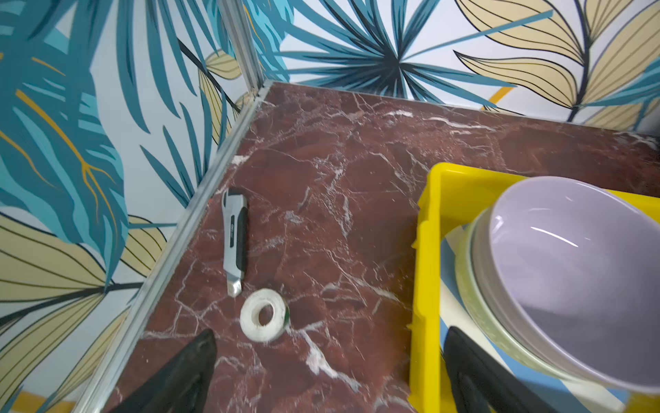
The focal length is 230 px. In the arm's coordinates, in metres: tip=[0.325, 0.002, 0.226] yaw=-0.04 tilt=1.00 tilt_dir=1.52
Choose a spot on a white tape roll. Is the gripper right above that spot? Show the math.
White tape roll: pixel (260, 333)
Going straight down, the gripper lands at: (325, 348)
Error right in the image ≈ -0.076 m
Error up in the image ≈ 0.014 m
Image right, in the arm's axes = (cos(yaw), sin(yaw)) = (cos(-0.04), sin(-0.04)) = (0.999, -0.040)
Image up, in the arm's axes = (-sin(yaw), cos(yaw)) = (0.040, 0.999)
Move = error right × image right + error up × image up = -0.076 × (0.999, -0.040) + 0.014 × (0.040, 0.999) = (-0.075, 0.017) m
Goal = tip + move = (0.325, 0.002) + (-0.075, 0.017) = (0.250, 0.019) m
Length of the move = √((-0.075)² + 0.017²) = 0.077 m
Lined up (within 0.02 m)? 0.077 ≥ 0.02, so no
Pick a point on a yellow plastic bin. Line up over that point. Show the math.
Yellow plastic bin: pixel (461, 190)
Going straight down, the gripper lands at: (325, 348)
Error right in the image ≈ 0.164 m
Error up in the image ≈ 0.153 m
Image right, in the arm's axes = (cos(yaw), sin(yaw)) = (cos(-0.04), sin(-0.04)) = (0.999, -0.040)
Image up, in the arm's axes = (-sin(yaw), cos(yaw)) = (0.040, 0.999)
Move = error right × image right + error up × image up = 0.164 × (0.999, -0.040) + 0.153 × (0.040, 0.999) = (0.170, 0.146) m
Goal = tip + move = (0.325, 0.002) + (0.170, 0.146) = (0.495, 0.148) m
Length of the move = √(0.170² + 0.146²) = 0.224 m
Lined up already (within 0.02 m)? 0.224 ≥ 0.02, so no
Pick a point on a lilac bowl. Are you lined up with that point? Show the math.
Lilac bowl: pixel (567, 245)
Going straight down, the gripper lands at: (325, 348)
Error right in the image ≈ 0.242 m
Error up in the image ≈ 0.080 m
Image right, in the arm's axes = (cos(yaw), sin(yaw)) = (cos(-0.04), sin(-0.04)) = (0.999, -0.040)
Image up, in the arm's axes = (-sin(yaw), cos(yaw)) = (0.040, 0.999)
Move = error right × image right + error up × image up = 0.242 × (0.999, -0.040) + 0.080 × (0.040, 0.999) = (0.245, 0.070) m
Goal = tip + move = (0.325, 0.002) + (0.245, 0.070) = (0.570, 0.072) m
Length of the move = √(0.245² + 0.070²) = 0.255 m
Lined up (within 0.02 m)? 0.255 ≥ 0.02, so no
